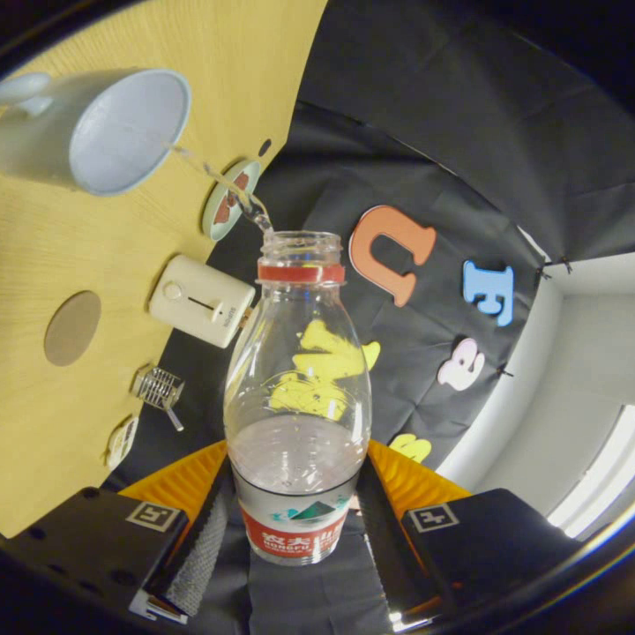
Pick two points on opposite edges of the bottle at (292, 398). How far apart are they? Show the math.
Actual size ≈ 5.4 cm
Edge pixels: (224, 398), (369, 398)
Size in the image = 369 - 224 = 145 px
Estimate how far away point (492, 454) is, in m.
1.507
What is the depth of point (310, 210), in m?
0.807
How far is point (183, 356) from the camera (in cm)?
80.8
